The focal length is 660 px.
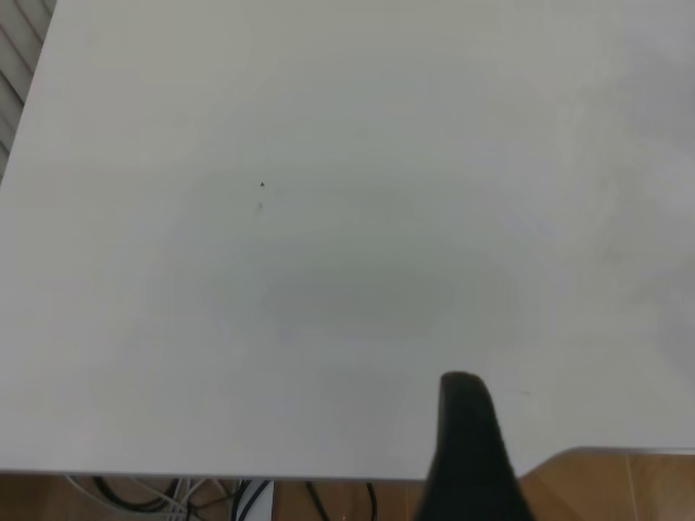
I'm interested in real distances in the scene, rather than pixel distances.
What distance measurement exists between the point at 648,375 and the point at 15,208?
1.669ft

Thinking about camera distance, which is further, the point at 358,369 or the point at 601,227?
the point at 601,227

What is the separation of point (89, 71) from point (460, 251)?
1.238 ft

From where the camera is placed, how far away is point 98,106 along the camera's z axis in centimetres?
59.6

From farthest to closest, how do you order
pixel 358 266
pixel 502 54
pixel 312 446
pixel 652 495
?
pixel 652 495, pixel 502 54, pixel 358 266, pixel 312 446

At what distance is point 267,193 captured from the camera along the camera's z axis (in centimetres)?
55.2

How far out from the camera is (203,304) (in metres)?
0.510

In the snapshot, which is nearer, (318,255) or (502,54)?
(318,255)

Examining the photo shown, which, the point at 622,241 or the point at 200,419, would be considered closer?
the point at 200,419

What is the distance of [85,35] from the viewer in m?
0.633

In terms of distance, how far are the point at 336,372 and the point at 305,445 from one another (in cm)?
5.5

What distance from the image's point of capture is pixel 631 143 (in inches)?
22.18

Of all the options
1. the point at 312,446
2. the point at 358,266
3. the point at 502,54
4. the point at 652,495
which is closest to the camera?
the point at 312,446

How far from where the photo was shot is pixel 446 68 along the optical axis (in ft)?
1.984

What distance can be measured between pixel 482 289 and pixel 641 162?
18.0 cm

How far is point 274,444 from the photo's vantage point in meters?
0.463

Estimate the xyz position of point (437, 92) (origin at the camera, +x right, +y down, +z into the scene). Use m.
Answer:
(0.073, -0.157, 0.593)

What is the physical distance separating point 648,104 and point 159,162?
0.424m

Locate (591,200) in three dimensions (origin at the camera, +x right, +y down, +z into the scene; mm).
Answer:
(191, -55, 541)

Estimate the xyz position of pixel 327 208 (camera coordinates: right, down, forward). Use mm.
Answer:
(-23, -49, 544)

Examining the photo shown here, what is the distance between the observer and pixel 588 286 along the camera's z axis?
50.8 cm

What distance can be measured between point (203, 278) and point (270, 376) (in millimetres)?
98

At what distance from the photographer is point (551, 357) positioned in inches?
19.06
